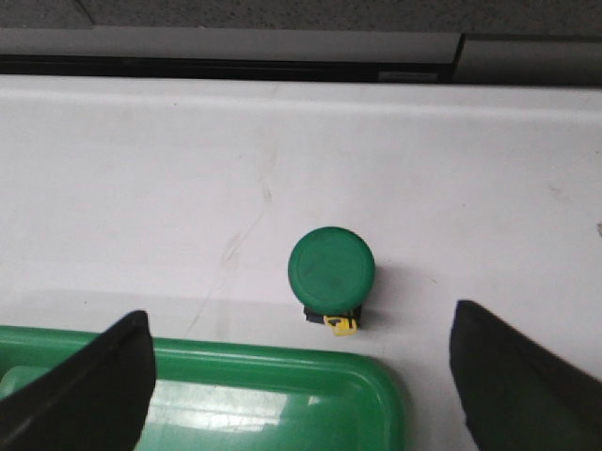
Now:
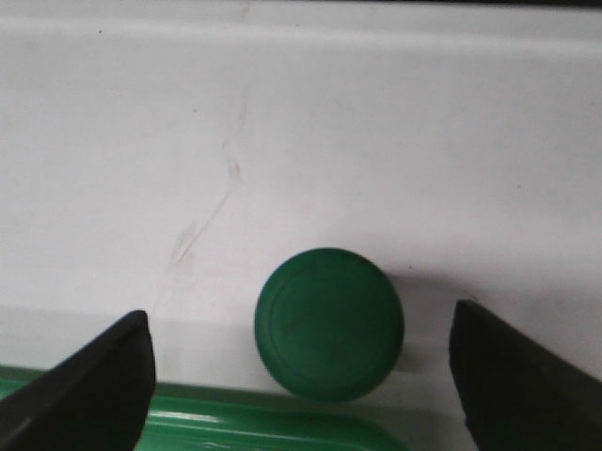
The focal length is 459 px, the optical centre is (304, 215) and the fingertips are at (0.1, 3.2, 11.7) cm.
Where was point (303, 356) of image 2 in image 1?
[316, 285]
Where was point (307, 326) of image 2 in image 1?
[318, 269]
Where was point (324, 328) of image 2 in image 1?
[328, 270]
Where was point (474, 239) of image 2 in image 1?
[433, 241]
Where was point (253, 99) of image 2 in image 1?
[280, 148]
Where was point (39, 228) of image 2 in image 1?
[130, 238]
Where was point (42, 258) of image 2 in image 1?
[131, 258]
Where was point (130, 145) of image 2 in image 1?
[194, 180]
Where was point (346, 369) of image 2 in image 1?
[342, 292]
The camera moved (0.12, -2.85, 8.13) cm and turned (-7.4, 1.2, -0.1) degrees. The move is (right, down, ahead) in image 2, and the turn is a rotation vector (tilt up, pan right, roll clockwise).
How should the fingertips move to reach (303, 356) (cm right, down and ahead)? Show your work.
Match in image 1: (316, 285)
Lens distortion: small
Corrected for the turn = (316, 285) rotated by (7.4, -1.2, 0.1) degrees = (306, 225)
Parallax in y = 225 − 356 = -131 px
Pixels from centre = 225 − 215 = 10 px
Depth = (focal length × move down − pixels from centre × move ahead) ÷ parallax = (459 × (-2.85) − 10 × 8.13) ÷ (-131) = (-1308.15 − 81.3) ÷ (-131) = -1389.45 ÷ (-131) = 10.6 cm
Right of the camera = (x − centre x) × depth ÷ focal length = (303 − 304) × 10.6 ÷ 459 = 0.0 cm
Down from the camera = (y − centre y) × depth ÷ focal length = (356 − 215) × 10.6 ÷ 459 = 3.3 cm
From the fingertips = (right, down, depth) − fingertips = (0.0, 3.3, 10.6) − (0.1, 3.2, 11.7) = (-0.1, 0.1, -1.1) cm
Is that point where the fingertips would close? yes
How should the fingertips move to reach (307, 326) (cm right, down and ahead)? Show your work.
Match in image 1: (318, 269)
Lens distortion: small
Corrected for the turn = (318, 269) rotated by (7.4, -1.2, 0.1) degrees = (308, 209)
Parallax in y = 209 − 326 = -117 px
Pixels from centre = 209 − 215 = -6 px
Depth = (focal length × move down − pixels from centre × move ahead) ÷ parallax = (459 × (-2.85) − (-6) × 8.13) ÷ (-117) = (-1308.15 − (-48.78)) ÷ (-117) = -1259.37 ÷ (-117) = 10.8 cm
Right of the camera = (x − centre x) × depth ÷ focal length = (307 − 304) × 10.8 ÷ 459 = 0.1 cm
Down from the camera = (y − centre y) × depth ÷ focal length = (326 − 215) × 10.8 ÷ 459 = 2.6 cm
From the fingertips = (right, down, depth) − fingertips = (0.1, 2.6, 10.8) − (0.1, 3.2, 11.7) = (0.0, -0.6, -0.9) cm
Is that point where the fingertips would close? yes
